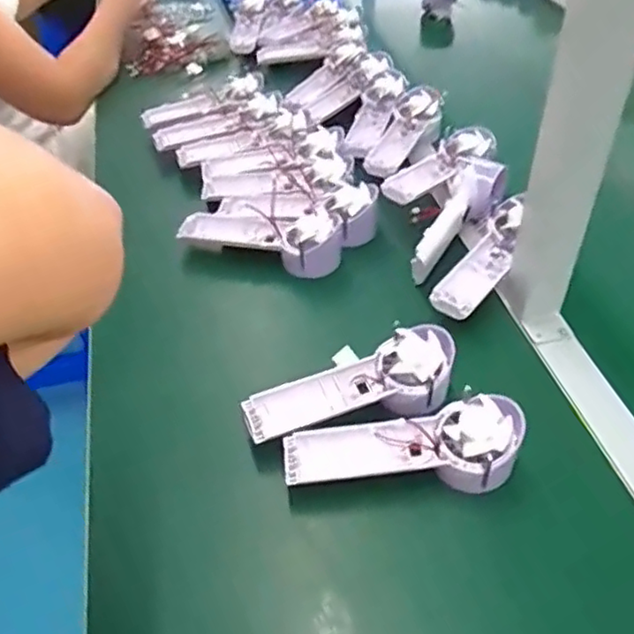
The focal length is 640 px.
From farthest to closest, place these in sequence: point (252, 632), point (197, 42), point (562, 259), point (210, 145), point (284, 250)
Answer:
point (197, 42) → point (210, 145) → point (284, 250) → point (562, 259) → point (252, 632)

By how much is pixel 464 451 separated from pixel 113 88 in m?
0.82

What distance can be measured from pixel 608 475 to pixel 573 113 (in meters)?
0.28

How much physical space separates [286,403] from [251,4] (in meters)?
0.83

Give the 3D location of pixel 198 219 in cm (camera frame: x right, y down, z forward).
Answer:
(-12.9, -10.6, 69.2)

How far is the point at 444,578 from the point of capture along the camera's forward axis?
49.7 centimetres

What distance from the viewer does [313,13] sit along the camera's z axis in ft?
3.44

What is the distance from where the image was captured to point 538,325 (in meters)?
0.58

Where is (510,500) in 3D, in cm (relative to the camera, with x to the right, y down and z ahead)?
(15.5, 14.6, 50.4)

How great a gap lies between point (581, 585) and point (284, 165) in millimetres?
526

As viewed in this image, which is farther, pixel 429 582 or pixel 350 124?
pixel 350 124

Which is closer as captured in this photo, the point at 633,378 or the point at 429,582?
the point at 429,582

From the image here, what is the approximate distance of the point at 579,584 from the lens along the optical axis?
47.6cm

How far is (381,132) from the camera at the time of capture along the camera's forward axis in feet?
2.68

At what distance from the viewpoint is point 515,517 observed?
50.0 cm

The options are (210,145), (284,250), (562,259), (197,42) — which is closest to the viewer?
(562,259)

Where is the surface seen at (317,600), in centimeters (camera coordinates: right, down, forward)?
(0.0, 22.4, 49.5)

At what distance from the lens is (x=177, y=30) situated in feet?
3.67

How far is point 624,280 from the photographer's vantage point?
3.082 feet

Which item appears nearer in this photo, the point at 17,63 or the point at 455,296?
the point at 455,296

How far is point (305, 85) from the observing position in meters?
0.90

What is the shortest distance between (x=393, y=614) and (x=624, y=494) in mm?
200

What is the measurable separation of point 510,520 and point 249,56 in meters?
0.82
